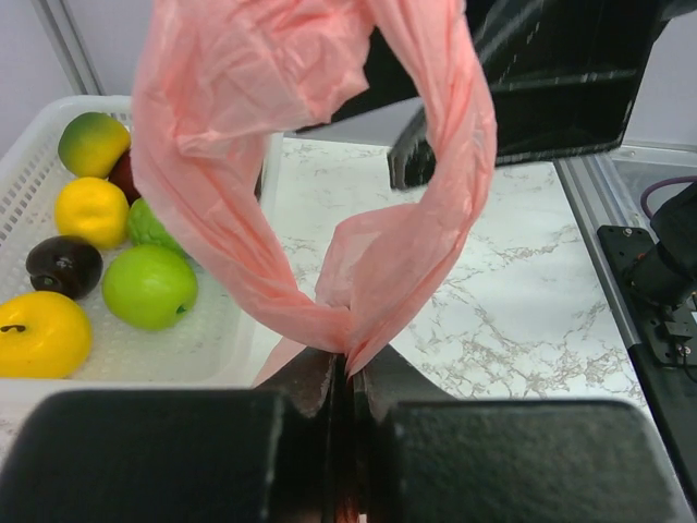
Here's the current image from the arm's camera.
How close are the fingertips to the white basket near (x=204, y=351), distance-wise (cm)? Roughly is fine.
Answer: 31 cm
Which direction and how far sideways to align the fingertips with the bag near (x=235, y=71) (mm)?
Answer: Left: 23 mm
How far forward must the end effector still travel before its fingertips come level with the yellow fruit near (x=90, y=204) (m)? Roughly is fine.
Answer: 0.24 m
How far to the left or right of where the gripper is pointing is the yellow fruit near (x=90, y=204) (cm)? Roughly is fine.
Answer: Left: 27 cm
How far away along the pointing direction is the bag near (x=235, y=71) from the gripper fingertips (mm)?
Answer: 5 mm
